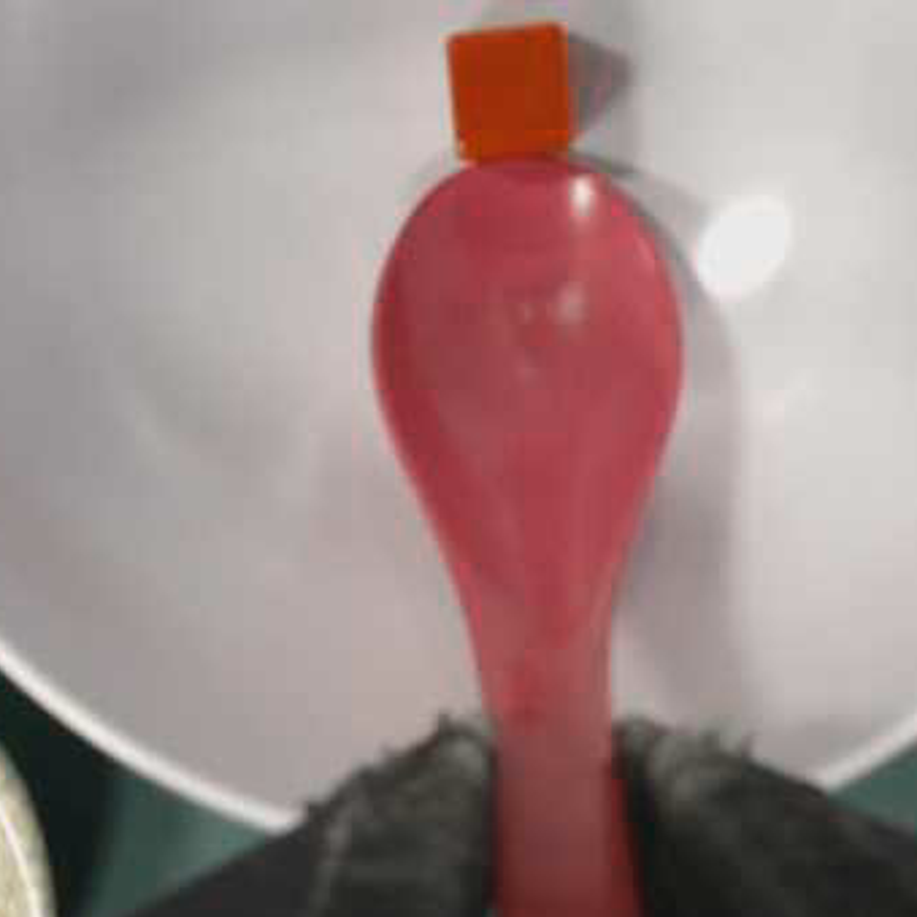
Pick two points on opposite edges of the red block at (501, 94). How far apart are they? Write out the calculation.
Real size ~ 1.5 cm
Edge pixels: (449, 100), (573, 86)
Apparent size = sqrt((573 - 449)**2 + (100 - 86)**2) = 125 px
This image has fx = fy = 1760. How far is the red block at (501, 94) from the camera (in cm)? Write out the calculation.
Depth = focal length * real size / apparent size = 1760 * 1.5 / 125 = 21.1 cm
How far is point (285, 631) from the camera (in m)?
0.219
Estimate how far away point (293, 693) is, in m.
0.213
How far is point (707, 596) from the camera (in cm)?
22.0
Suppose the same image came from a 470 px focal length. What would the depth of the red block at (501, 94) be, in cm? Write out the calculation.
Depth = focal length * real size / apparent size = 470 * 1.5 / 125 = 5.6 cm
